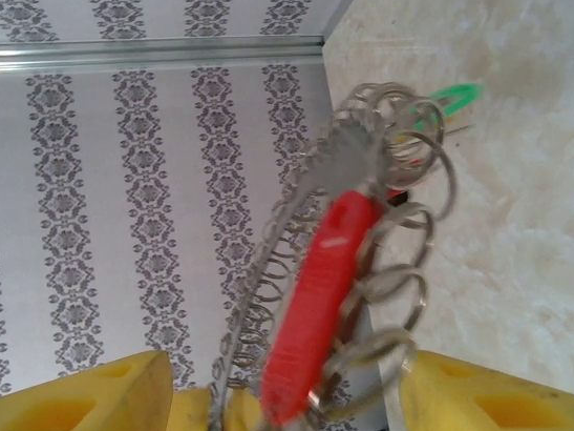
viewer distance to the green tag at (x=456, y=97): 41.8cm
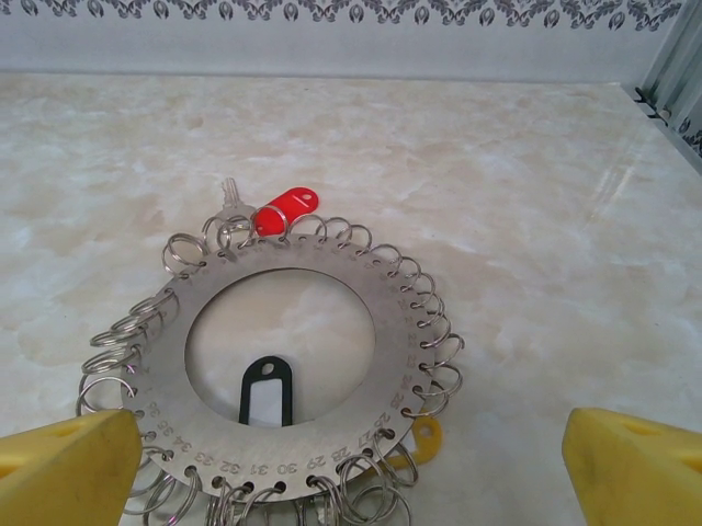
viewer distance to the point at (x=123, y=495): 8.8cm
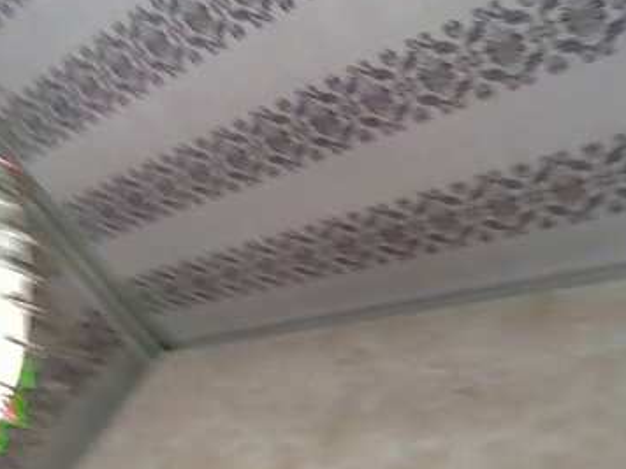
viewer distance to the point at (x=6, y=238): 19.3cm
